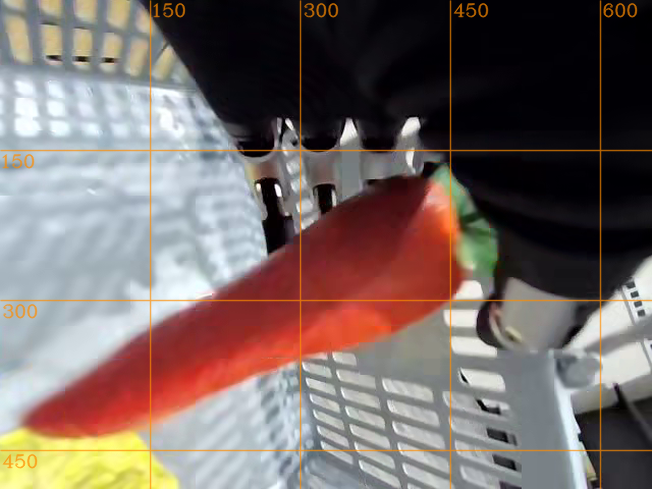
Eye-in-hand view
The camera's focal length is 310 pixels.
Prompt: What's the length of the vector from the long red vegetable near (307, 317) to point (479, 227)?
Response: 9.0 cm

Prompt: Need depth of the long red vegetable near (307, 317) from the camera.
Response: 10.1 cm

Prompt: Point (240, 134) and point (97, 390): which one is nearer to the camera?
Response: point (240, 134)

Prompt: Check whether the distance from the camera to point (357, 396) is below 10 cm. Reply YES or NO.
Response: NO

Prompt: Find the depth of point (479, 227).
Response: 13.9 cm

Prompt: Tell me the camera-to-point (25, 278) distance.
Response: 18.7 cm

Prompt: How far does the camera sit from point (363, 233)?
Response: 10.1 cm

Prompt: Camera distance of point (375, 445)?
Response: 24.1 cm

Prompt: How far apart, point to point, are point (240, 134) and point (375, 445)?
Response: 24.4 cm

